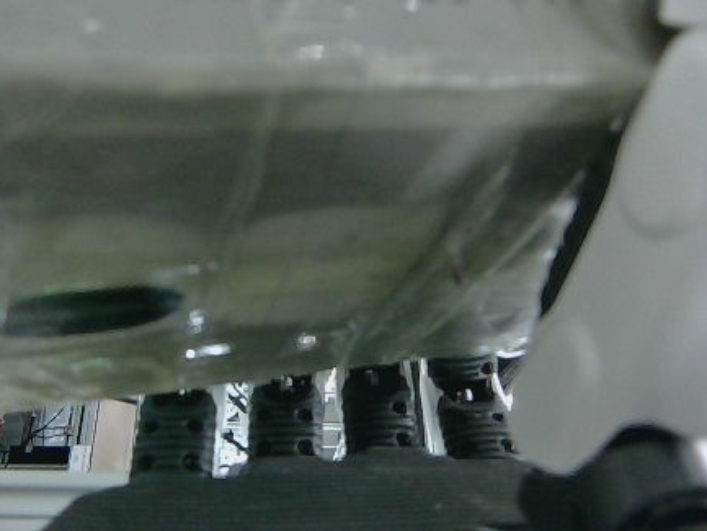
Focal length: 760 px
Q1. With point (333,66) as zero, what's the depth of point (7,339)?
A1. 1.3 inches

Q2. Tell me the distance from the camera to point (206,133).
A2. 3.1 inches

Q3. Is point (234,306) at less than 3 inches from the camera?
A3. no

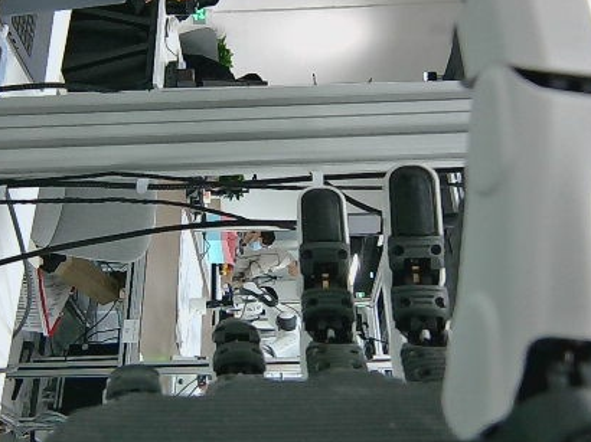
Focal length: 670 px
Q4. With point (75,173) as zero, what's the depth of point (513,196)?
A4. -15.3 inches

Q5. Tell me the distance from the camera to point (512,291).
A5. 3.3 inches

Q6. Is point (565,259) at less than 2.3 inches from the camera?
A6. no

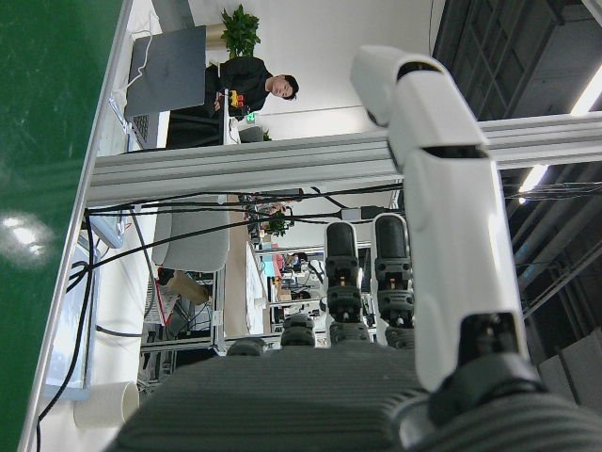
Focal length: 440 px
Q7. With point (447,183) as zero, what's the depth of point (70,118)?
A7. 10.1 inches

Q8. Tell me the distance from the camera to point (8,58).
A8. 10.8 inches

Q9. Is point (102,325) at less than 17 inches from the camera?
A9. no

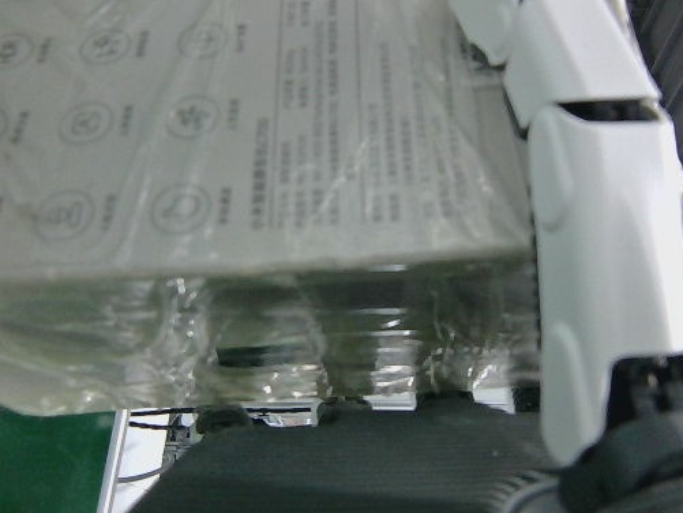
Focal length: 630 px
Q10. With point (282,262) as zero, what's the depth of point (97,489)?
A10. 5.5 inches

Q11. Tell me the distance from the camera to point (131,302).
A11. 5.0 inches

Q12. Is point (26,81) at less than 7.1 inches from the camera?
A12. yes

